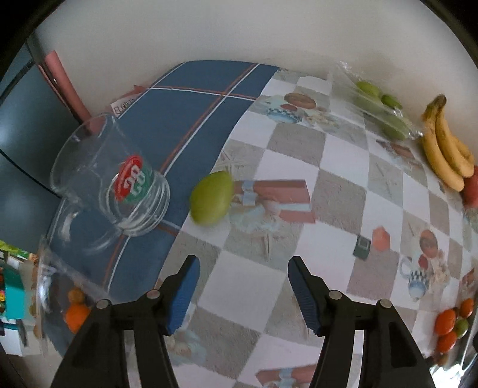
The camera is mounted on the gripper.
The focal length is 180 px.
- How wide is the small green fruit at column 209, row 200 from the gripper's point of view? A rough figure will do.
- 4 cm.
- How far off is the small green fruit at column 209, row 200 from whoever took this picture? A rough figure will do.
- 17 cm.
